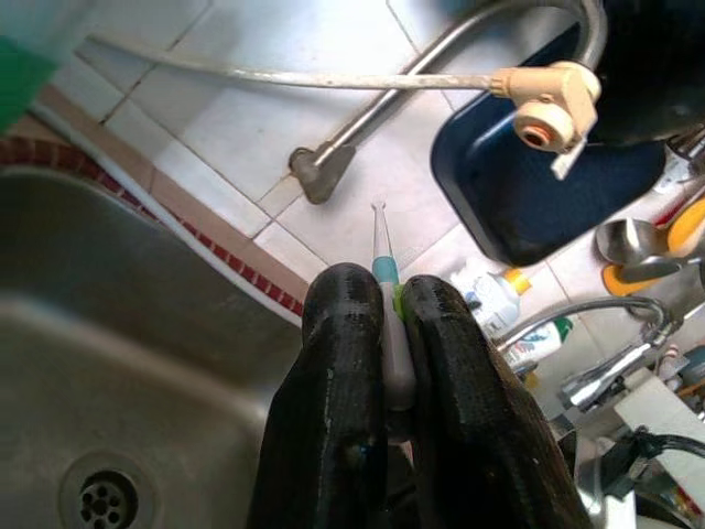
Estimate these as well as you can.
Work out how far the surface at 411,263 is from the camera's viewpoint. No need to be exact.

Depth: 623 mm.

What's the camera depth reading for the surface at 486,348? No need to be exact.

71 mm, roughly.

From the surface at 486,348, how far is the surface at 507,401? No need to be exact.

~11 mm

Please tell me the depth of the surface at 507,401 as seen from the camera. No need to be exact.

61 mm, roughly.

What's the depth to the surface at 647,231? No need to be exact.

628 mm from the camera.

